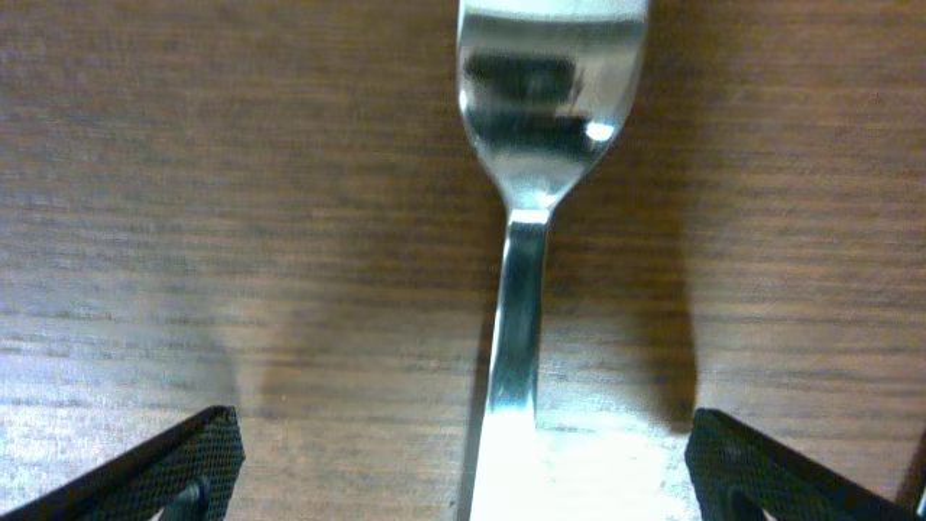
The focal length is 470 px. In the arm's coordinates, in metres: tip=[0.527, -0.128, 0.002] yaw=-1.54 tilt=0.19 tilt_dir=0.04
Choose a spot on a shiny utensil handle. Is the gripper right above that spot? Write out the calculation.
Shiny utensil handle: at (507, 463)
Going straight down, the gripper lands at: (458, 413)
Gap right in the image ≈ 0.012 m
Gap up in the image ≈ -0.012 m
Image right, in the arm's axes = (cos(yaw), sin(yaw)) = (cos(-1.54), sin(-1.54)) = (0.031, -1.000)
Image up, in the arm's axes = (-sin(yaw), cos(yaw)) = (1.000, 0.031)
Move = gap right × image right + gap up × image up = 0.012 × (0.031, -1.000) + (-0.012) × (1.000, 0.031) = (-0.012, -0.012) m
Goal = tip + move = (0.527, -0.128) + (-0.012, -0.012) = (0.515, -0.140) m
Length of the move = √((-0.012)² + (-0.012)²) = 0.017 m
Lined up (within 0.02 m)? 0.017 < 0.02, so yes
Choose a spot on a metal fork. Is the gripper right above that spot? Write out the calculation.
Metal fork: at (547, 51)
Going straight down, the gripper lands at: (458, 413)
Gap right in the image ≈ 0.014 m
Gap up in the image ≈ 0.070 m
Image right, in the arm's axes = (cos(yaw), sin(yaw)) = (cos(-1.54), sin(-1.54)) = (0.031, -1.000)
Image up, in the arm's axes = (-sin(yaw), cos(yaw)) = (1.000, 0.031)
Move = gap right × image right + gap up × image up = 0.014 × (0.031, -1.000) + 0.070 × (1.000, 0.031) = (0.070, -0.012) m
Goal = tip + move = (0.527, -0.128) + (0.070, -0.012) = (0.597, -0.140) m
Length of the move = √(0.070² + (-0.012)²) = 0.071 m
Lined up (within 0.02 m)? 0.071 ≥ 0.02, so no
